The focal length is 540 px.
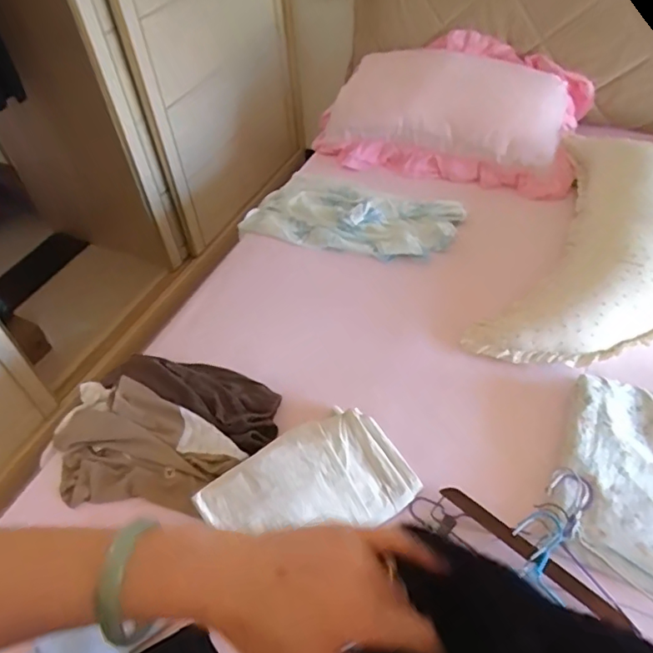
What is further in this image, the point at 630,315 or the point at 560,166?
the point at 560,166

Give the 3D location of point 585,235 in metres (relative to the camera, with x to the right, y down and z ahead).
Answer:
(0.604, -0.213, 1.280)

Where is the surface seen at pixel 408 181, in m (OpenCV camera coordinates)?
(0.233, -0.416, 1.552)

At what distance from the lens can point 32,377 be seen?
1404 millimetres

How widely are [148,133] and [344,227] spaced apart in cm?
77.5

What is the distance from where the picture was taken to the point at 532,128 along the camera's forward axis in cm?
145.8

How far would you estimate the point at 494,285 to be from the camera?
1.259 m

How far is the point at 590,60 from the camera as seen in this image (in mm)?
1532

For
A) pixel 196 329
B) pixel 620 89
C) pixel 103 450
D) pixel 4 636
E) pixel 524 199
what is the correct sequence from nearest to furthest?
pixel 4 636
pixel 103 450
pixel 196 329
pixel 524 199
pixel 620 89

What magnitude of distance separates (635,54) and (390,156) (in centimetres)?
70.4

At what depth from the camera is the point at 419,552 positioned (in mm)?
329

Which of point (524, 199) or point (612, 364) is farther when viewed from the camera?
point (524, 199)

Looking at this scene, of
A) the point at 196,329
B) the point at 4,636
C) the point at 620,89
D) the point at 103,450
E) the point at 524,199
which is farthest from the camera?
the point at 620,89

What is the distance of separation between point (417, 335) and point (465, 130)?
644 mm

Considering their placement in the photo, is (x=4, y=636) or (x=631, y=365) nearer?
(x=4, y=636)

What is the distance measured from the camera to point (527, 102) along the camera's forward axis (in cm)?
147.5

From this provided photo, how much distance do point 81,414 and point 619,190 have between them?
4.268 feet

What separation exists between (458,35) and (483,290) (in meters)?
0.893

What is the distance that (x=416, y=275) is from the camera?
4.223ft

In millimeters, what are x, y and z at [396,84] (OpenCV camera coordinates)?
(207, -718, 1603)

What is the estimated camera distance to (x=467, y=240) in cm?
133.6

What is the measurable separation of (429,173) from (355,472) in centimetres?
96.0

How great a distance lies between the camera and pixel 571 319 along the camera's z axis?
1.047 metres
